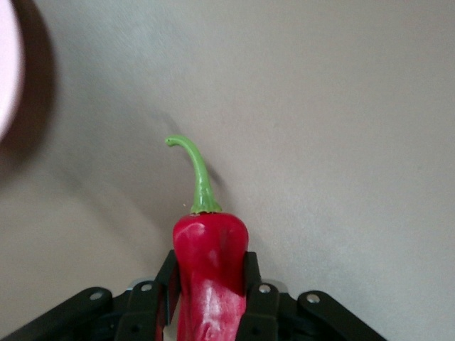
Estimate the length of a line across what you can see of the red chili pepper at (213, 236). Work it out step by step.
Real size ≈ 3.9 cm
Edge pixels: (173, 239), (247, 235)
Size in pixels = sqrt((247 - 173)^2 + (239 - 235)^2) = 74 px
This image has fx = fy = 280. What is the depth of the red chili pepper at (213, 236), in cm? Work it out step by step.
Depth = focal length * real size / size in pixels = 280 * 3.9 / 74 = 14.8 cm
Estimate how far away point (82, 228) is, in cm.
20.7
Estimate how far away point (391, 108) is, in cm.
21.0
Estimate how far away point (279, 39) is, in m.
0.20
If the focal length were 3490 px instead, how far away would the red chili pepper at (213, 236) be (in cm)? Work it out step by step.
Depth = focal length * real size / size in pixels = 3490 * 3.9 / 74 = 183.9 cm
